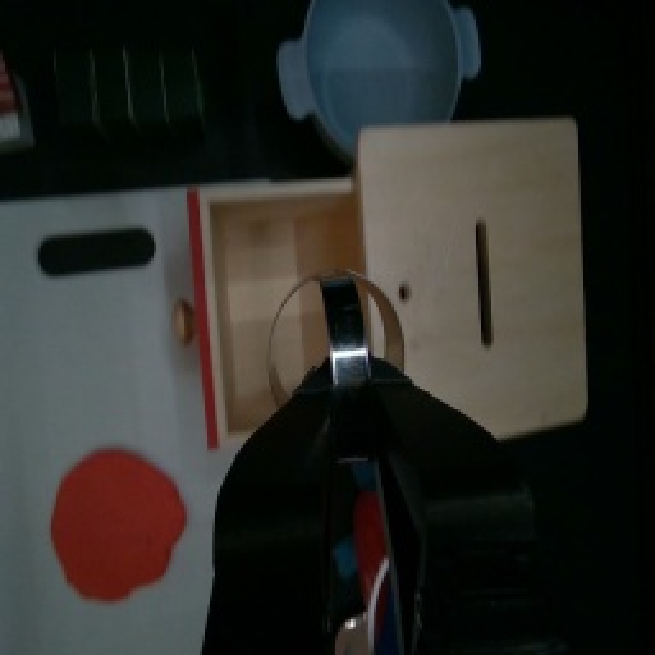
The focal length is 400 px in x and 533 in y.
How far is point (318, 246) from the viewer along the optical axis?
319 mm

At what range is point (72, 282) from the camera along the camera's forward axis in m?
0.297

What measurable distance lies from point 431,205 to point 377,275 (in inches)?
1.89

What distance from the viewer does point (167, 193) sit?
0.310 metres

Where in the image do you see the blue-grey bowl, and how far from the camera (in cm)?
[387,57], 33.9 cm

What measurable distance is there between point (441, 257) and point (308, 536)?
0.668ft

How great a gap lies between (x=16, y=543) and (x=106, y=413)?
0.305 ft

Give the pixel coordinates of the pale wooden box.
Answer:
(474, 257)

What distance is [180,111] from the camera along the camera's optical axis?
294 mm

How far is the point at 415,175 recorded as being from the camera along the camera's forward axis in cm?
24.7

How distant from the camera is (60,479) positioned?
295 mm

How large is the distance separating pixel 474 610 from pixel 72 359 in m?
0.316

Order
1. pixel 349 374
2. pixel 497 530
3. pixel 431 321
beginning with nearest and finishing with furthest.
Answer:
1. pixel 497 530
2. pixel 349 374
3. pixel 431 321

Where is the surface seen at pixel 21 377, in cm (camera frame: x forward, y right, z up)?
(29.1, -22.4, -2.7)

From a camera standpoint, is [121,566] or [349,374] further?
[121,566]

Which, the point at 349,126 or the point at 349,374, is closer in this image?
the point at 349,374

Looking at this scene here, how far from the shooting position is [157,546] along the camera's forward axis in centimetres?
30.8

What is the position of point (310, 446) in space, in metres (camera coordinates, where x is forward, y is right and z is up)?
(0.086, -0.004, -0.019)

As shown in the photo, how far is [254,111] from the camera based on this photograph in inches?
12.87
